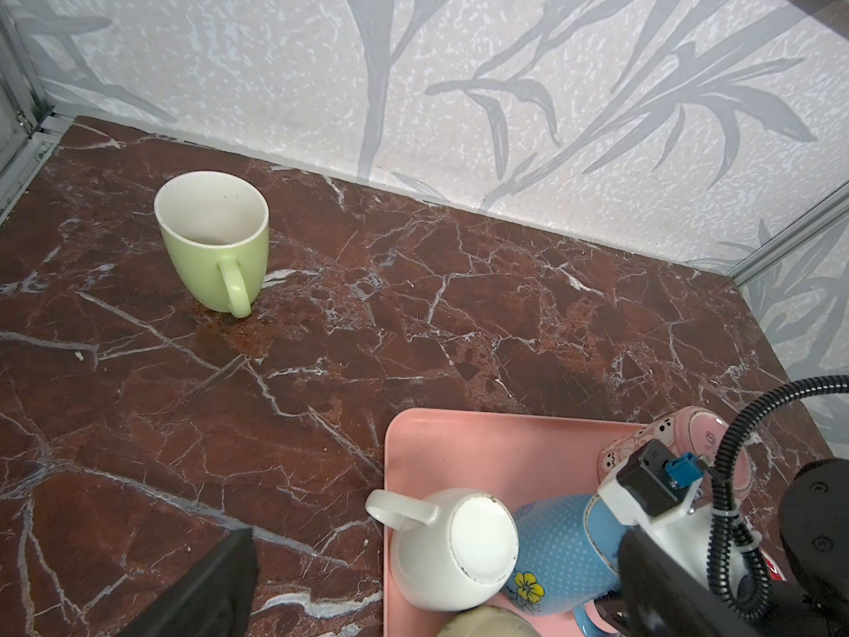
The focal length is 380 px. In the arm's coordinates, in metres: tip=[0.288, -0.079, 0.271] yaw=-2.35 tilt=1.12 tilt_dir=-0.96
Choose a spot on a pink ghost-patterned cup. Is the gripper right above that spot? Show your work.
Pink ghost-patterned cup: at (693, 429)
Where the gripper would land: (324, 601)
Error right in the image ~ 0.305 m
Error up in the image ~ 0.127 m
Image right, in the arm's axes = (cos(yaw), sin(yaw)) = (cos(-2.35), sin(-2.35)) = (-0.703, -0.711)
Image up, in the arm's axes = (-sin(yaw), cos(yaw)) = (0.711, -0.703)
Move = error right * image right + error up * image up = 0.305 * (-0.703, -0.711) + 0.127 * (0.711, -0.703) = (-0.124, -0.306) m
Target = tip + move = (0.288, -0.079) + (-0.124, -0.306) = (0.164, -0.385) m
Distance to move = sqrt((-0.124)**2 + (-0.306)**2) = 0.330 m
Lined up (within 0.02 m)? 0.330 >= 0.02, so no
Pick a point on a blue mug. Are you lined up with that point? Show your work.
Blue mug: at (569, 530)
Where the gripper would land: (324, 601)
Error right in the image ~ 0.161 m
Error up in the image ~ 0.041 m
Image right, in the arm's axes = (cos(yaw), sin(yaw)) = (cos(-2.35), sin(-2.35)) = (-0.703, -0.711)
Image up, in the arm's axes = (-sin(yaw), cos(yaw)) = (0.711, -0.703)
Move = error right * image right + error up * image up = 0.161 * (-0.703, -0.711) + 0.041 * (0.711, -0.703) = (-0.084, -0.143) m
Target = tip + move = (0.288, -0.079) + (-0.084, -0.143) = (0.204, -0.222) m
Distance to move = sqrt((-0.084)**2 + (-0.143)**2) = 0.166 m
Lined up (within 0.02 m)? 0.166 >= 0.02, so no
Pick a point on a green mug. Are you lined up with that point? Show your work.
Green mug: at (212, 212)
Where the gripper would land: (324, 601)
Error right in the image ~ -0.158 m
Error up in the image ~ 0.280 m
Image right, in the arm's axes = (cos(yaw), sin(yaw)) = (cos(-2.35), sin(-2.35)) = (-0.703, -0.711)
Image up, in the arm's axes = (-sin(yaw), cos(yaw)) = (0.711, -0.703)
Move = error right * image right + error up * image up = -0.158 * (-0.703, -0.711) + 0.280 * (0.711, -0.703) = (0.310, -0.085) m
Target = tip + move = (0.288, -0.079) + (0.310, -0.085) = (0.598, -0.164) m
Distance to move = sqrt(0.310**2 + (-0.085)**2) = 0.321 m
Lined up (within 0.02 m)? 0.321 >= 0.02, so no
